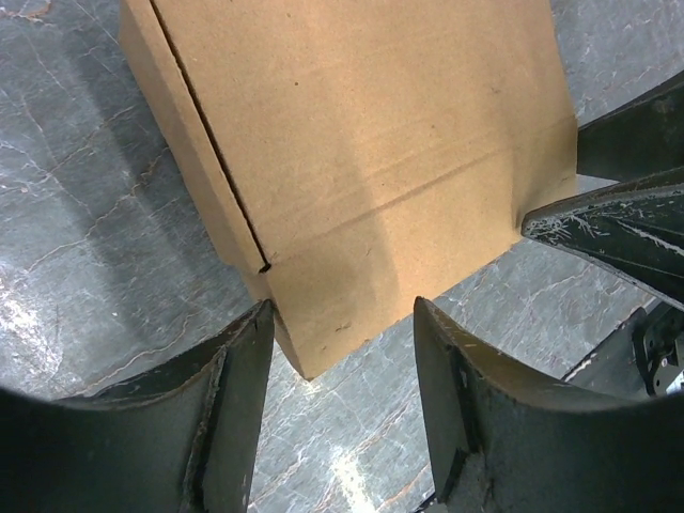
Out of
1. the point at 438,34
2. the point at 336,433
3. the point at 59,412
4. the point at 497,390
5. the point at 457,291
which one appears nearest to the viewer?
the point at 59,412

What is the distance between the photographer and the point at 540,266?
29.3 cm

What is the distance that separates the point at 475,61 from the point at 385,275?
99 mm

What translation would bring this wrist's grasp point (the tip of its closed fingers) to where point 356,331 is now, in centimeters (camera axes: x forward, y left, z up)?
(1.2, -0.5, -0.9)

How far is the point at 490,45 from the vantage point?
18.1cm

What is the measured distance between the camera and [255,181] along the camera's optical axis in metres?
0.13

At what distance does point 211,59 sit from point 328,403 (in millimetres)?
164

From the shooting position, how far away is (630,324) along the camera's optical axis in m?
0.36

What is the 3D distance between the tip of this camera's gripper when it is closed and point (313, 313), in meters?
0.01

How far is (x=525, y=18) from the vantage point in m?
0.19

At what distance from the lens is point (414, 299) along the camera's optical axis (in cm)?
17.3

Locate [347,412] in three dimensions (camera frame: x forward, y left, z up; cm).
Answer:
(22.1, 0.0, -8.1)

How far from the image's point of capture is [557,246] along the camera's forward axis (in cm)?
19.6

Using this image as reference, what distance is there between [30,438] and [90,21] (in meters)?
0.17

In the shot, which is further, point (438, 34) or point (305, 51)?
point (438, 34)

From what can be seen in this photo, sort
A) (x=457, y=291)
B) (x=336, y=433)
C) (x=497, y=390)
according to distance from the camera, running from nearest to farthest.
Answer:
(x=497, y=390) < (x=336, y=433) < (x=457, y=291)

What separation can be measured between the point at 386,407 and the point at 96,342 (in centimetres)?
14.8

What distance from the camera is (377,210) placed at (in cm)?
15.8

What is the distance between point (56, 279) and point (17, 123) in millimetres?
56

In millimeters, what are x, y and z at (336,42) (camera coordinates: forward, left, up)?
(145, 4, 75)

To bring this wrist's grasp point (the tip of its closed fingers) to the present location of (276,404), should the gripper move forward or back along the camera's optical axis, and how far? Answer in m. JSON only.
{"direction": "forward", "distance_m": 0.051}

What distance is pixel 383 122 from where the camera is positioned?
15.7 centimetres

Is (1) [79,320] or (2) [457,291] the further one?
(2) [457,291]

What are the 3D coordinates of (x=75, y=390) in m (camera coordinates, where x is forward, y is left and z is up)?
(0.159, 0.105, -0.051)

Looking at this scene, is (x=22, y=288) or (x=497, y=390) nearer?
(x=497, y=390)

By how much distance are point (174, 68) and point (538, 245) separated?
0.25 metres

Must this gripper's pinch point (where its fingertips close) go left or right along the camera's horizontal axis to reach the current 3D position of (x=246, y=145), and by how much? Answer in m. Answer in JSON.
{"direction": "left", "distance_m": 0.030}
